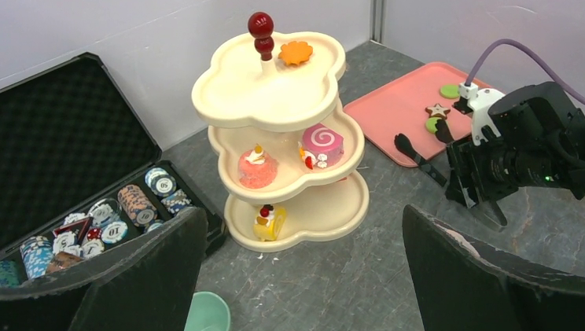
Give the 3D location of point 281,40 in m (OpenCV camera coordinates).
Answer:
(-0.015, -0.173, 0.474)

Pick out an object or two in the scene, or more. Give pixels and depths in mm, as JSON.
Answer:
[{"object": "teal cup", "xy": [204, 329], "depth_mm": 464}, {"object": "yellow roll", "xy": [269, 221], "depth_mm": 522}]

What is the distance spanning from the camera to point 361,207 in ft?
1.81

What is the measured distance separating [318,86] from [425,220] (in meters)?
0.32

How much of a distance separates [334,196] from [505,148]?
270 mm

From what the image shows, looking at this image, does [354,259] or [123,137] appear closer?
[354,259]

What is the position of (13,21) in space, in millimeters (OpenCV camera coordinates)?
(-411, -212, 521)

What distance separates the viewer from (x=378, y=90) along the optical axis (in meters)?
0.76

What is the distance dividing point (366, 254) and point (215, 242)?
0.23m

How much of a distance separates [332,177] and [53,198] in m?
0.47

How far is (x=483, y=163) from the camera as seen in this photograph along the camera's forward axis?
44.1 centimetres

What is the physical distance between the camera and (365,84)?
2.639 feet

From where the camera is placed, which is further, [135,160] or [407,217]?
[135,160]

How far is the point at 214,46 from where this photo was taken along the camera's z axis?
0.72 metres

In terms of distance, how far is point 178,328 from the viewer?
0.12 m

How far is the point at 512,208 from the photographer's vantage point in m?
0.53

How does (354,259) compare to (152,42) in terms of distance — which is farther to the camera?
(152,42)

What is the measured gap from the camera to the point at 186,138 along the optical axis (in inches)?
29.77
